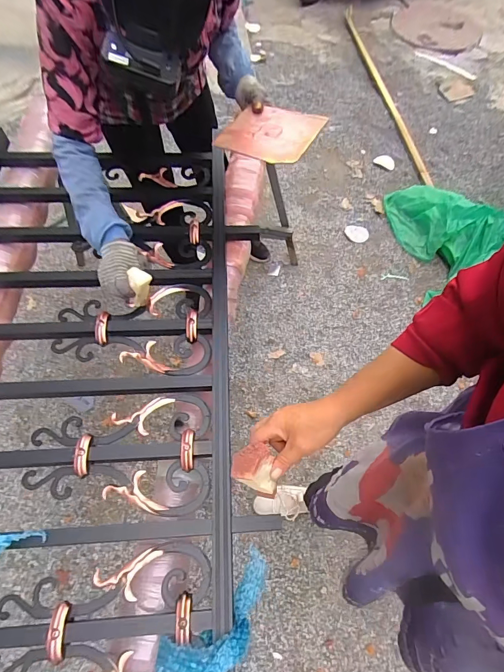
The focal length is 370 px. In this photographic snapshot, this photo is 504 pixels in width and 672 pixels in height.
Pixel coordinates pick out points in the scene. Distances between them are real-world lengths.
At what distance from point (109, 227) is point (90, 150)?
0.16 meters

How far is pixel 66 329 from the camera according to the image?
0.79m

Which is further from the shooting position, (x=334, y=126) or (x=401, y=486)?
(x=334, y=126)

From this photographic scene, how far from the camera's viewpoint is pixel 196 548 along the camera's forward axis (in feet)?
1.86

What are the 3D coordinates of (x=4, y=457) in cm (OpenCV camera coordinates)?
(-42.9, 22.1, 64.2)

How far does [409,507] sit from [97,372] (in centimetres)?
131.9

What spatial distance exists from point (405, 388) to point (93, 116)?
2.556 ft

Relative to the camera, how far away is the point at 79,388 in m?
0.71

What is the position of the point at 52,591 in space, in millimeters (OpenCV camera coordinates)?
(-615, 798, 1052)

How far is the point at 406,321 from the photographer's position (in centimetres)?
160.0

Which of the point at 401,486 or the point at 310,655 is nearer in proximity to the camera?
the point at 401,486

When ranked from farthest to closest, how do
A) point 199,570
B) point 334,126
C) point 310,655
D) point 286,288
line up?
1. point 334,126
2. point 286,288
3. point 310,655
4. point 199,570

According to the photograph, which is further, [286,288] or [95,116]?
[286,288]

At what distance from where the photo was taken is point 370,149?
2415mm

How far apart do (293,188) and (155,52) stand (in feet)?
5.18

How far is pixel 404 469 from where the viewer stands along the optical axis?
420mm

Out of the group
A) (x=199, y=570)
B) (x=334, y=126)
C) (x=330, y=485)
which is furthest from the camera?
(x=334, y=126)

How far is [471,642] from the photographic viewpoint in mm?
334

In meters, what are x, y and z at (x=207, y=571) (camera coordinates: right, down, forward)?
(-0.072, 0.390, 0.548)

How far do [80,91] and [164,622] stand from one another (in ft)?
3.02

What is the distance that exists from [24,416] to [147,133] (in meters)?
1.05

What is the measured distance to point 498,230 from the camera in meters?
1.72

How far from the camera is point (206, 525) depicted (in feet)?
1.93
